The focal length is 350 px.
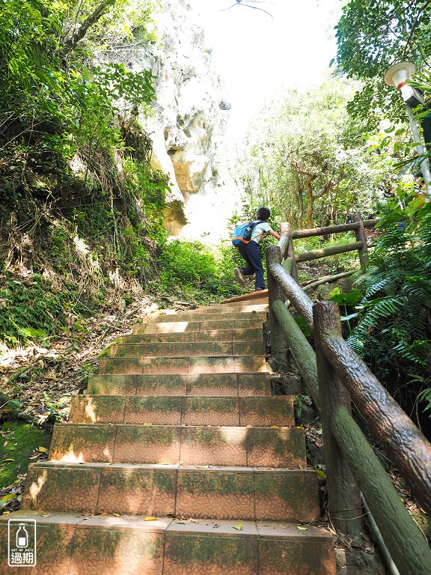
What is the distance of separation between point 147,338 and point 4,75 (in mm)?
3766

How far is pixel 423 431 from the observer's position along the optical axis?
2584 mm

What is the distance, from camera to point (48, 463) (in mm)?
2268

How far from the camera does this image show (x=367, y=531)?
1.69m

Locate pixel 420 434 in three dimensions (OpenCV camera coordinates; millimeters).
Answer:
(641, 459, 1089)

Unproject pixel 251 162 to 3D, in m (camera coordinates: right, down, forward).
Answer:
(1.73, -6.06, 16.97)

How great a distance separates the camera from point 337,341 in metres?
1.56

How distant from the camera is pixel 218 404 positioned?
2.58 metres

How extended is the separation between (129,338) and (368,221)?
135 inches

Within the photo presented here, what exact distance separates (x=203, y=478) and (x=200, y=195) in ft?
50.2

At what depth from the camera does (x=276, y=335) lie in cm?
312

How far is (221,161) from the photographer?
18.9 m

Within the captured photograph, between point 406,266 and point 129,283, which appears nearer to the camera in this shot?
point 406,266

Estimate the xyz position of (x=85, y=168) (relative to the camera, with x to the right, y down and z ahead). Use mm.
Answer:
(-2337, -2135, 6277)

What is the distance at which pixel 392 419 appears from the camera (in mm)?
1166

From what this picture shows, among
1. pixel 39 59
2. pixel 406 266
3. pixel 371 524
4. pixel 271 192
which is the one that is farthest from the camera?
pixel 271 192

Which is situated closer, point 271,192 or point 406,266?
point 406,266

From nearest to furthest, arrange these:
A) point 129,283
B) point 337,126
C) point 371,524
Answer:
1. point 371,524
2. point 129,283
3. point 337,126

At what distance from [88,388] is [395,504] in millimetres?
2599

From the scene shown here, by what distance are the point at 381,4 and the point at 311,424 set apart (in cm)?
746

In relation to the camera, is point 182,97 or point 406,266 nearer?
point 406,266

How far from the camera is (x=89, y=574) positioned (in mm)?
1679

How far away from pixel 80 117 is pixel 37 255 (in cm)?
221
